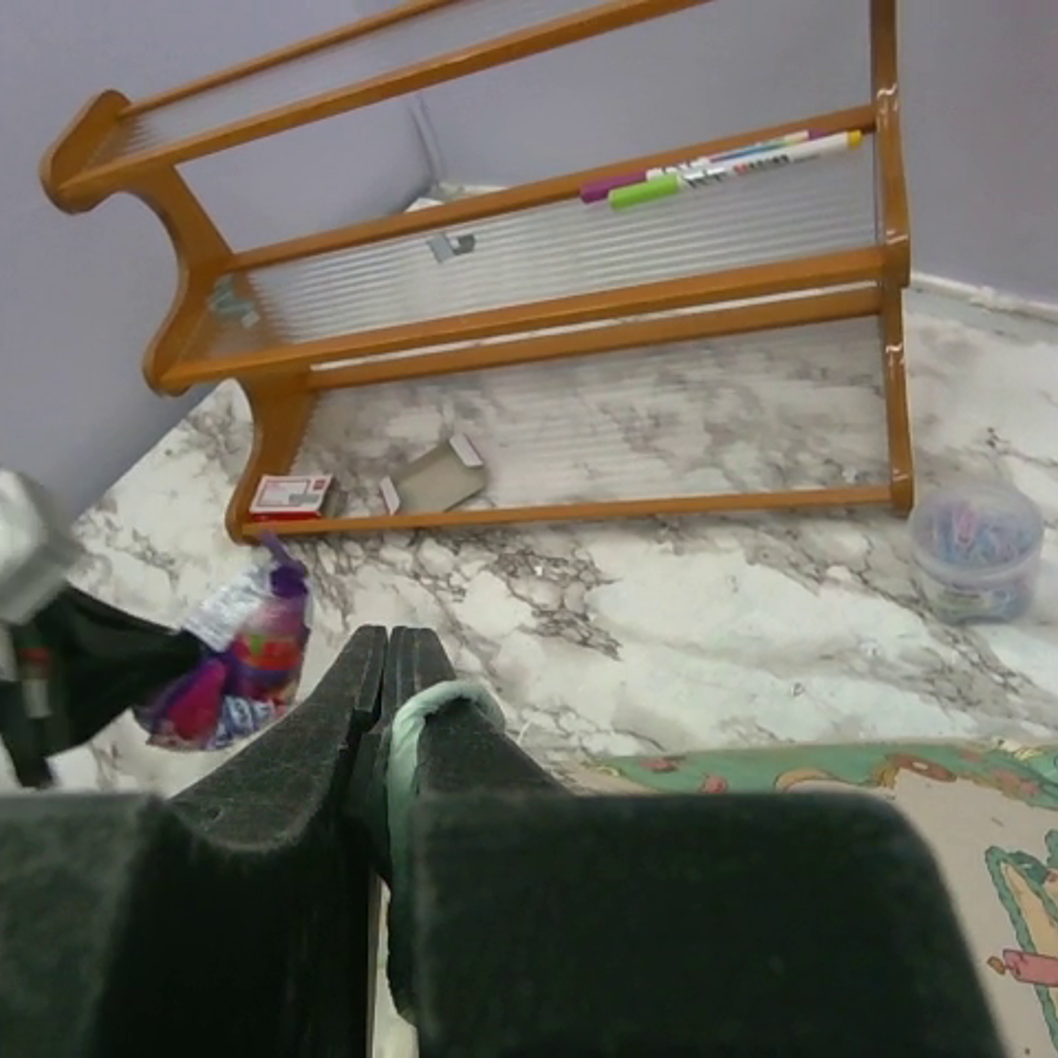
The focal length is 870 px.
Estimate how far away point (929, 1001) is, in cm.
3.0
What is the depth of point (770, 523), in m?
0.542
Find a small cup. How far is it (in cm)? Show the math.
Position in the image: (973, 547)
Edges: (976, 477), (976, 620)
Span in the image = 620 − 477 = 143 px
Actual span ≈ 7.4 cm
Distance from the camera = focal length × actual span / span in the image = 870 × 7.4 / 143 = 45.0 cm
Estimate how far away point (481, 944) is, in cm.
3.1
